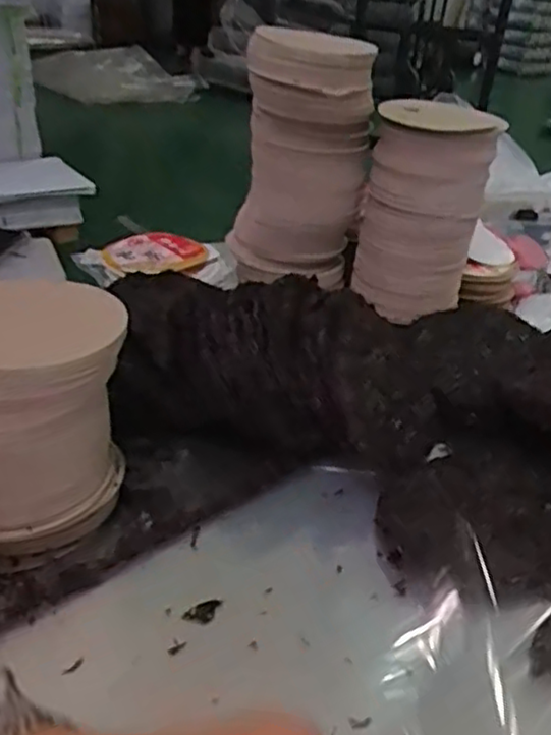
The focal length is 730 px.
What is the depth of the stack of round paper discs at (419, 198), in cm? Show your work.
Edge pixels: (443, 102), (409, 323)
Actual size ≈ 31.5 cm
Size in pixels = √((443 - 409)² + (323 - 102)²) = 224 px
Depth = focal length × actual size / size in pixels = 730 × 31.5 / 224 = 102.7 cm
